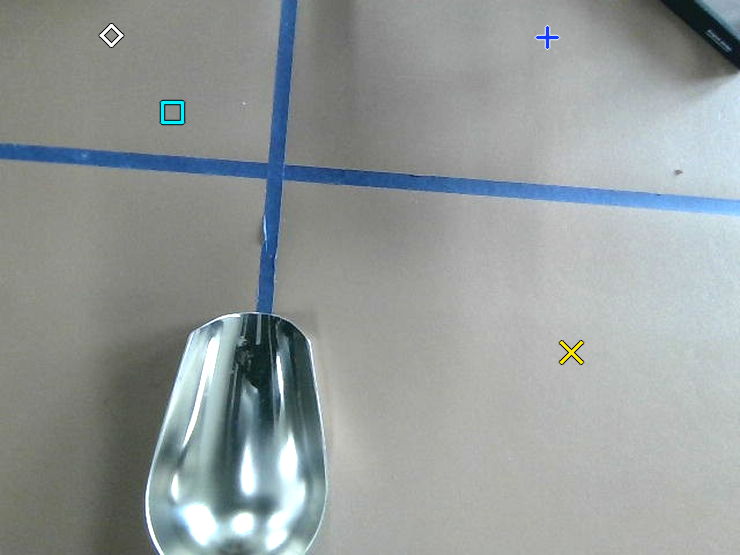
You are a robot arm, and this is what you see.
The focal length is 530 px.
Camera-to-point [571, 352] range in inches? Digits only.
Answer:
13.5
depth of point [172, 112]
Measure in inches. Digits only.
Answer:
13.3
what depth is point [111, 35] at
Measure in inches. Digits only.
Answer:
13.3
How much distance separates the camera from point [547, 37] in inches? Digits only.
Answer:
13.7
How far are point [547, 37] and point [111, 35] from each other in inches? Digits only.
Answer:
11.0
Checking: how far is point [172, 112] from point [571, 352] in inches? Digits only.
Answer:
11.6
